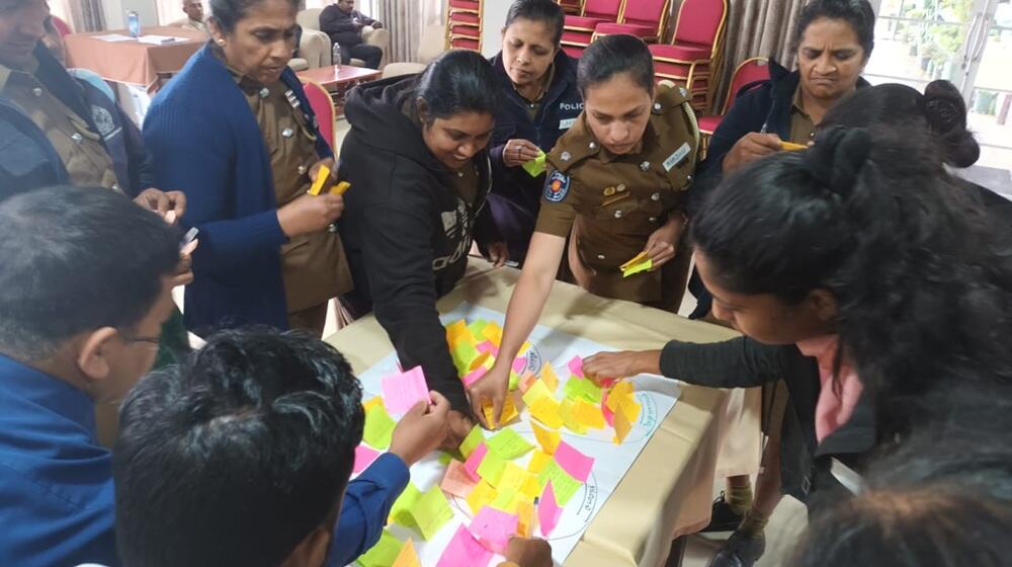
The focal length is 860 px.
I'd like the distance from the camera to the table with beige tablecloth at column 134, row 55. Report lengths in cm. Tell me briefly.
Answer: Somewhere near 474 centimetres.
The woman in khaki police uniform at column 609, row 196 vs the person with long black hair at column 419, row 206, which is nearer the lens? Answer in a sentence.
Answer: I'd say the person with long black hair.
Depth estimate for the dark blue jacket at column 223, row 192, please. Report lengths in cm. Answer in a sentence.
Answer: The camera is 184 centimetres from the dark blue jacket at column 223, row 192.
